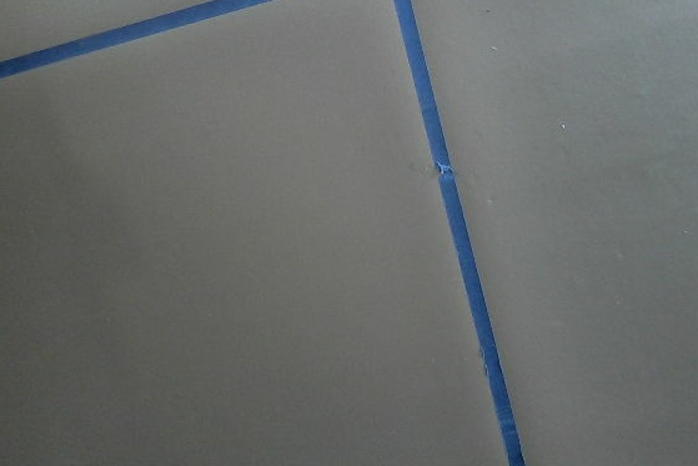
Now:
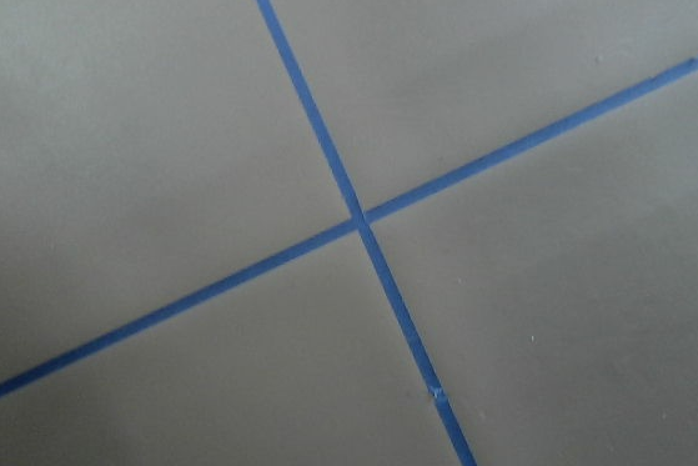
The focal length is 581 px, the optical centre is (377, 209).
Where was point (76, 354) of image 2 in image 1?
[31, 61]
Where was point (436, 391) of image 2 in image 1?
[443, 167]
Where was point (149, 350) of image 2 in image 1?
[119, 70]
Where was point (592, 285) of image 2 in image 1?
[642, 78]
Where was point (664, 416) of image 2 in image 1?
[685, 232]
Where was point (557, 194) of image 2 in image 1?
out of view
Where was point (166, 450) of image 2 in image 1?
[128, 185]
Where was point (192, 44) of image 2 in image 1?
out of view
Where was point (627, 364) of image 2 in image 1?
[659, 170]
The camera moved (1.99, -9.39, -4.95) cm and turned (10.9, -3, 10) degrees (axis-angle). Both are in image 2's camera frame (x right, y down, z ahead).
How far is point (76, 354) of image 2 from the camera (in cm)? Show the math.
Same point in image 1: (31, 61)
Lens distortion: small
With the camera's turn undone = (31, 61) rotated by (-10.9, 3, -10) degrees = (67, 233)
Shift in y = 233 − 354 = -121 px
Pixels from centre = 233 − 209 = 24 px
Depth = (focal length × move down − pixels from centre × move ahead) / shift = (581 × (-9.39) − 24 × (-4.95)) / (-121) = (-5455.59 − (-118.8)) / (-121) = -5336.79 / (-121) = 44.1 cm
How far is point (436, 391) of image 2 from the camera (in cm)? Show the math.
Same point in image 1: (443, 167)
Lens distortion: small
With the camera's turn undone = (443, 167) rotated by (-10.9, 3, -10) degrees = (475, 264)
Shift in y = 264 − 391 = -127 px
Pixels from centre = 264 − 209 = 55 px
Depth = (focal length × move down − pixels from centre × move ahead) / shift = (581 × (-9.39) − 55 × (-4.95)) / (-127) = (-5455.59 − (-272.25)) / (-127) = -5183.34 / (-127) = 40.8 cm
